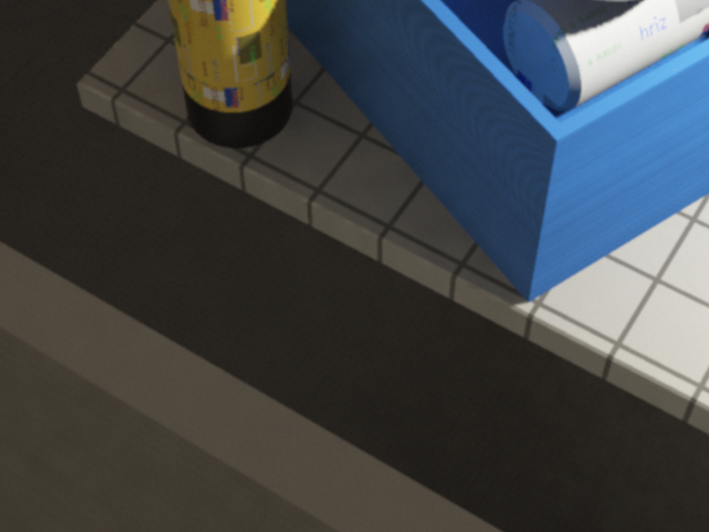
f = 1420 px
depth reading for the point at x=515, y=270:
91.2 cm
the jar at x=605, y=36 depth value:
94.5 cm
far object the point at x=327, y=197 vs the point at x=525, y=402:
the point at x=525, y=402
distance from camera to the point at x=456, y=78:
84.8 cm
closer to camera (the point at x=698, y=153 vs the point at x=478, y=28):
the point at x=698, y=153
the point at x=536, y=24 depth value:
94.8 cm
